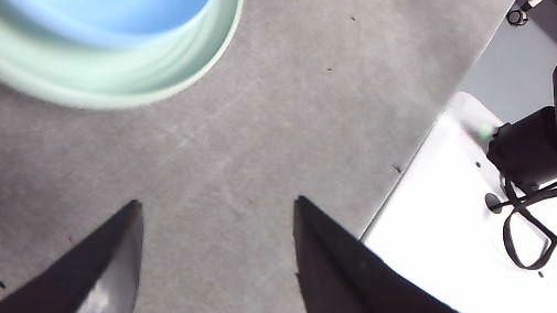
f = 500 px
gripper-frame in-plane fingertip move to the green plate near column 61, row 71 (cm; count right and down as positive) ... -9.6, 2.2
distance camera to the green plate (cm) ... 30.1
